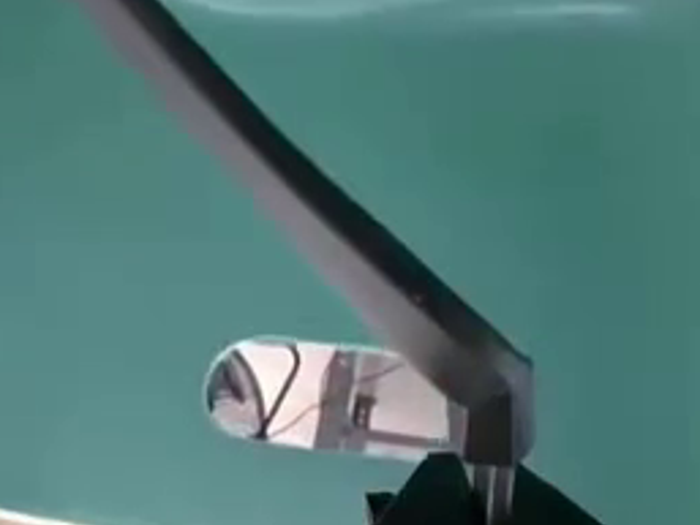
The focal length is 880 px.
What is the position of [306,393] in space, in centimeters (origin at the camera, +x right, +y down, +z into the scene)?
(-0.8, 2.6, 17.2)

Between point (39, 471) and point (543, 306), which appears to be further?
point (39, 471)

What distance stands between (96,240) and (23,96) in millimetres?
31

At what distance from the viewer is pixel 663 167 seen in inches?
6.12

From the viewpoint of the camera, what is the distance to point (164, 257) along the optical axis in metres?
0.182

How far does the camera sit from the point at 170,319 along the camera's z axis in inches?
7.09

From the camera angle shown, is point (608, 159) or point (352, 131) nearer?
point (608, 159)

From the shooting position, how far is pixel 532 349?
0.152 m

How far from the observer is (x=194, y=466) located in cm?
17.3

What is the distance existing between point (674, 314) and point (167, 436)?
3.90 inches

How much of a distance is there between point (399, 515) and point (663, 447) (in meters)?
0.069

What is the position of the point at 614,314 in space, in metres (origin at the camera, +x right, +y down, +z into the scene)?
(0.045, 0.009, 0.149)

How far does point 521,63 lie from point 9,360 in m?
0.116

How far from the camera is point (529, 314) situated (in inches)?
6.10

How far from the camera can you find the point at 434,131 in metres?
0.175

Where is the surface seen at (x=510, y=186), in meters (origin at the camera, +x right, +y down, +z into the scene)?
(0.030, -0.014, 0.166)

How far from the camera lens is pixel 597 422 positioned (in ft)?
0.463

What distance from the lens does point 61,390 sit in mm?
178

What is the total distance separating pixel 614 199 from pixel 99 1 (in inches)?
3.61

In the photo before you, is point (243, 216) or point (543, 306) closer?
point (543, 306)

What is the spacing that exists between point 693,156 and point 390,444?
2.96 inches
